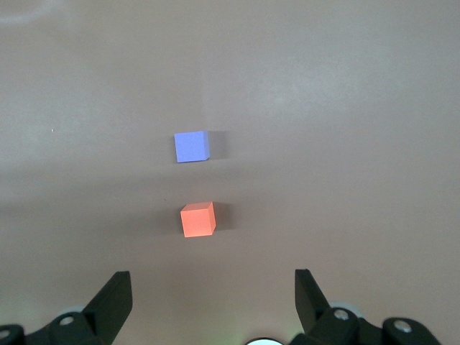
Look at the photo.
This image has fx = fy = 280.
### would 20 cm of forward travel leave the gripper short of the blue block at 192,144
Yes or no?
Yes

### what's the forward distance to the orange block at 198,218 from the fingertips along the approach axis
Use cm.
42.7 cm

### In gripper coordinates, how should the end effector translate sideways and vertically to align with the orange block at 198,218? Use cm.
Left 5.6 cm, down 8.7 cm

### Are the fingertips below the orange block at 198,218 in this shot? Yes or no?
Yes

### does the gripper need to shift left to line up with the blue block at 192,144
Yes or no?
Yes

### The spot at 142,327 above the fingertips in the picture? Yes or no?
No

